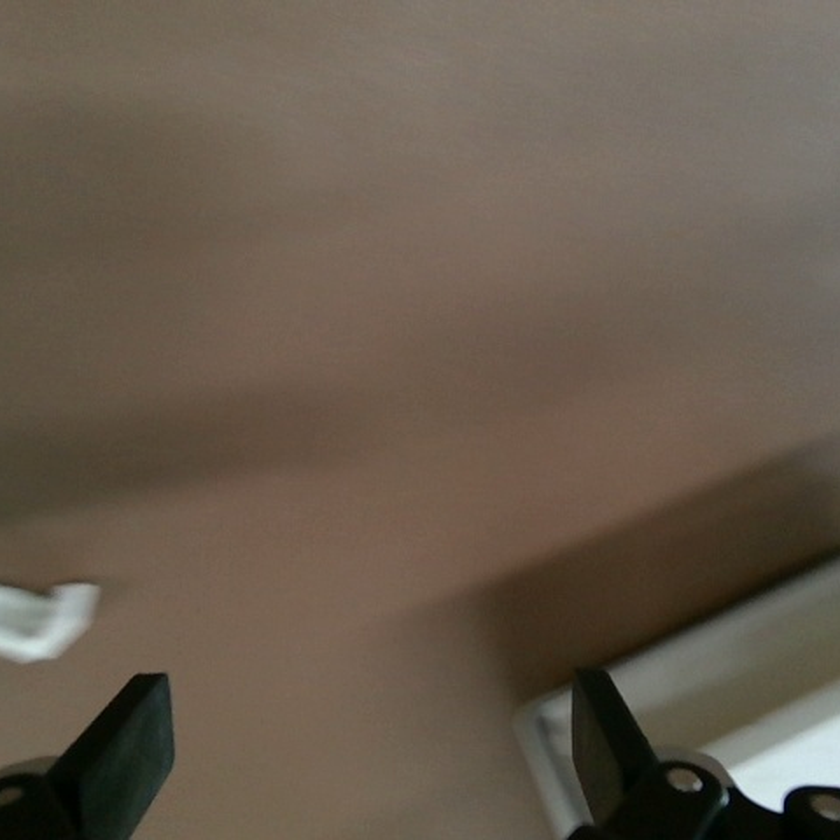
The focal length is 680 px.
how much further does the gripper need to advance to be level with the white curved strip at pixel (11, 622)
0.114 m forward.

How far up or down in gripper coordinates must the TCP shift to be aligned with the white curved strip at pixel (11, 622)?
0.029 m down.

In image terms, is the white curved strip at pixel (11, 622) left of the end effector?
yes

